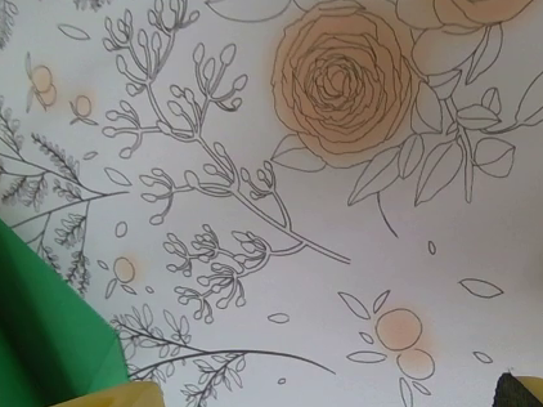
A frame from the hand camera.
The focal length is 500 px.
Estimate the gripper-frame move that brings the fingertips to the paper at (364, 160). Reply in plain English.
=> You'd move 0.3 inches right, 1.2 inches up and 2.0 inches forward.
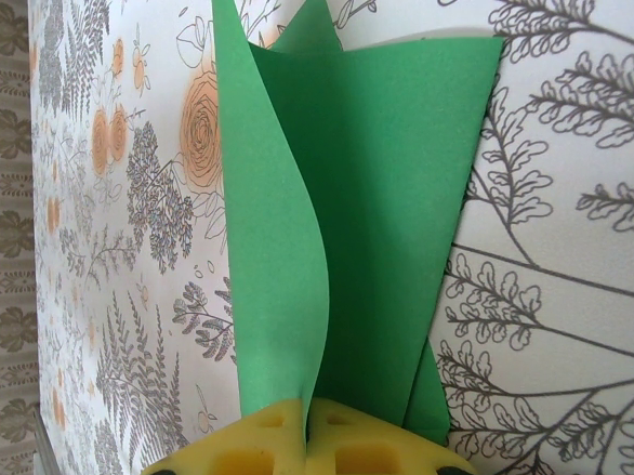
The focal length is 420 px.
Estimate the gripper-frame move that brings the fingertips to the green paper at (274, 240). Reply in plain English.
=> You'd move 0.3 inches left, 1.4 inches up and 0.8 inches forward.
